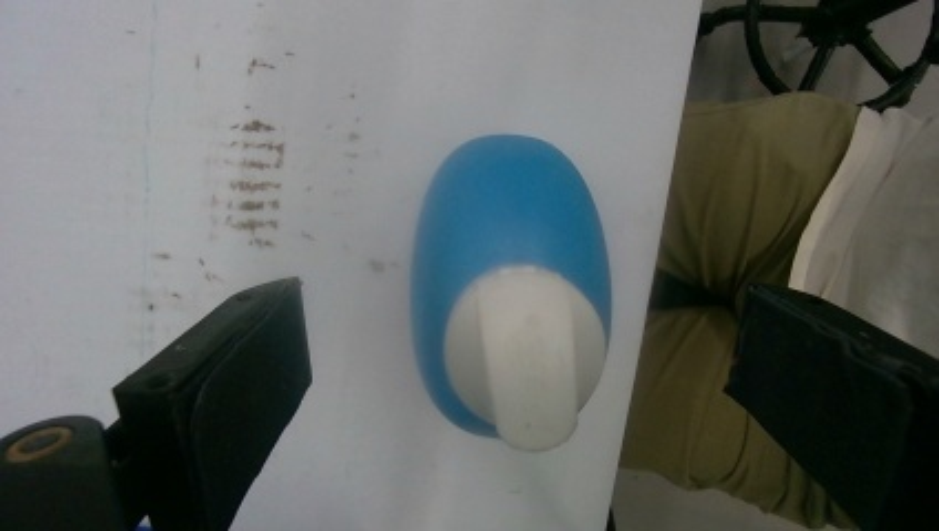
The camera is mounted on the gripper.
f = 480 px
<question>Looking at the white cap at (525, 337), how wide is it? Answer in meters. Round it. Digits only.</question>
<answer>0.03</answer>
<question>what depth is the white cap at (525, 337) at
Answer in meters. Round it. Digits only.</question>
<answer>0.09</answer>
